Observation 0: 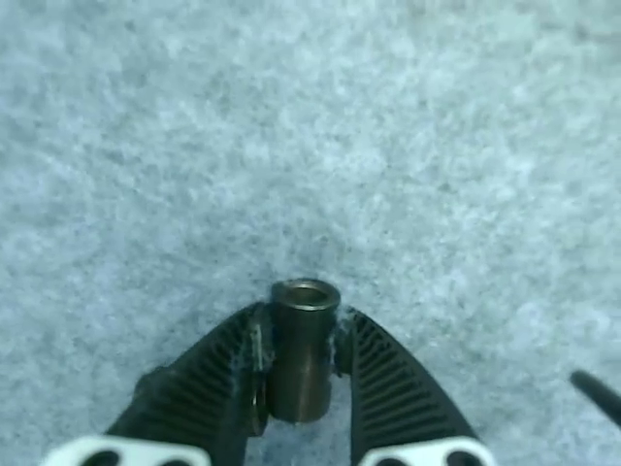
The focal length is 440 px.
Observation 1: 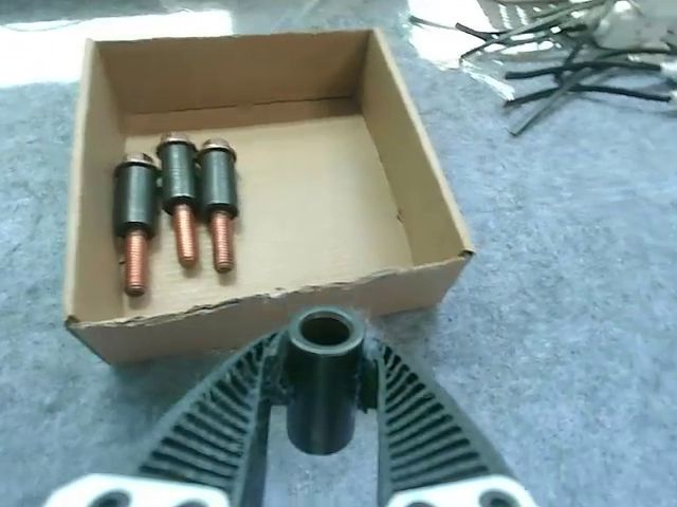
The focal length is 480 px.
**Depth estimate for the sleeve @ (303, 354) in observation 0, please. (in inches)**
4.2 in

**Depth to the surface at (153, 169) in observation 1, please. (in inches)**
9.4 in

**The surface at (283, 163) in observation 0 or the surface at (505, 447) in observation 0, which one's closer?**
The surface at (283, 163) in observation 0

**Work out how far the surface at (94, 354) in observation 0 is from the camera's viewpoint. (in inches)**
5.1 in

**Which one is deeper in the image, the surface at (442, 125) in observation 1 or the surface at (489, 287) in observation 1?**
The surface at (442, 125) in observation 1

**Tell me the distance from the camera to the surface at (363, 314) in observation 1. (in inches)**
8.6 in

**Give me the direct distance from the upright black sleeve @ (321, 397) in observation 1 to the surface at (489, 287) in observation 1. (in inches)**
6.0 in

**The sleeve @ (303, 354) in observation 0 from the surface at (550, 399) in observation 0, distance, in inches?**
2.9 in

